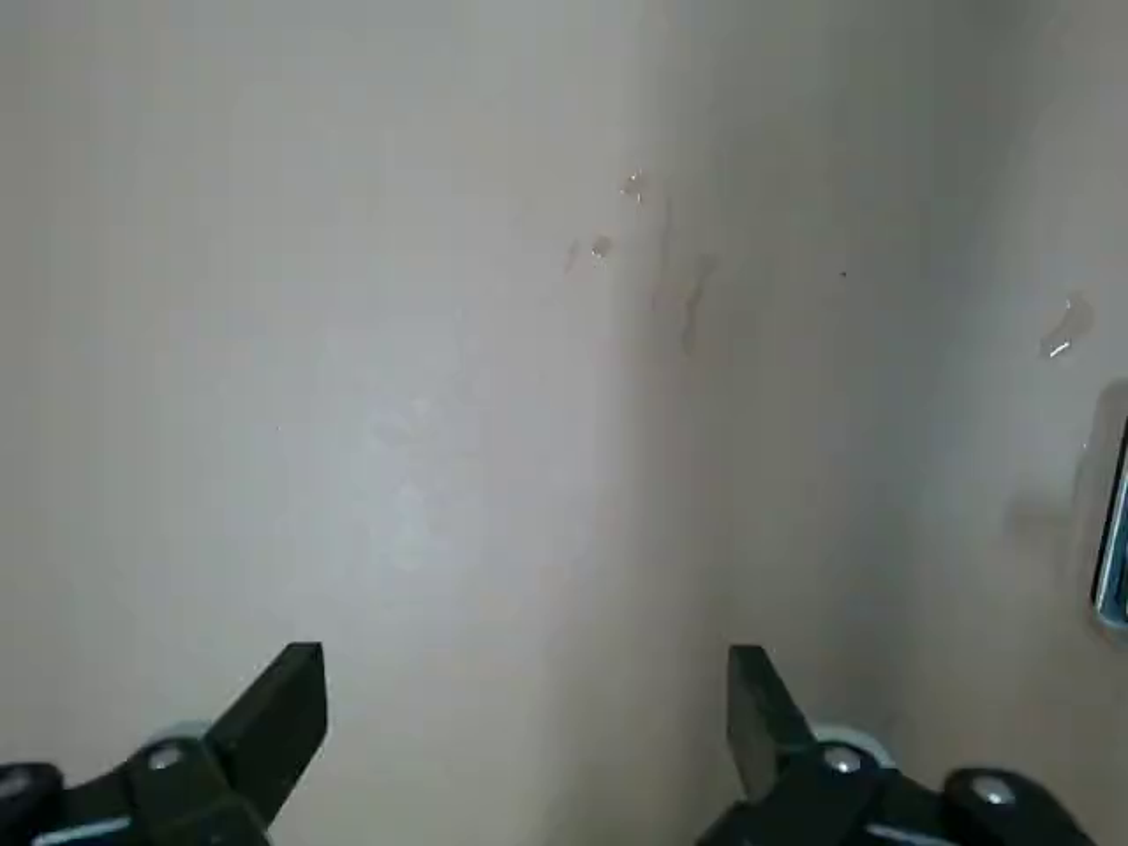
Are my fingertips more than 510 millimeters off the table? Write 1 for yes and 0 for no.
0.
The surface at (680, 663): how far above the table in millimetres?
0 millimeters.
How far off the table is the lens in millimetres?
547 millimeters.
